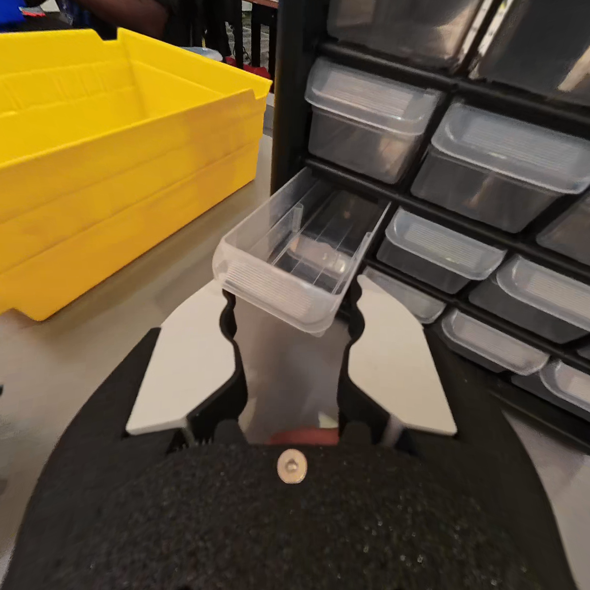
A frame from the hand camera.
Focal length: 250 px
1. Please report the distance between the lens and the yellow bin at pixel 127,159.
The distance from the camera to the yellow bin at pixel 127,159 is 0.166 metres.
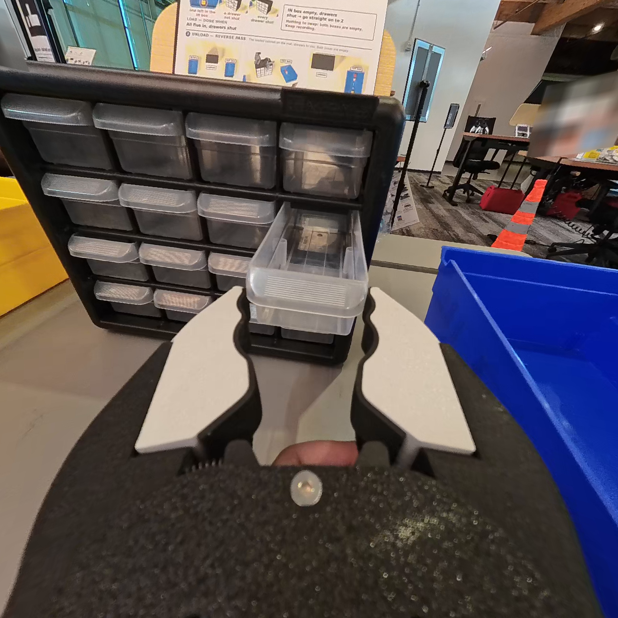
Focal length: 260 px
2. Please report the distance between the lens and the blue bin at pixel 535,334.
The distance from the camera to the blue bin at pixel 535,334 is 0.317 metres.
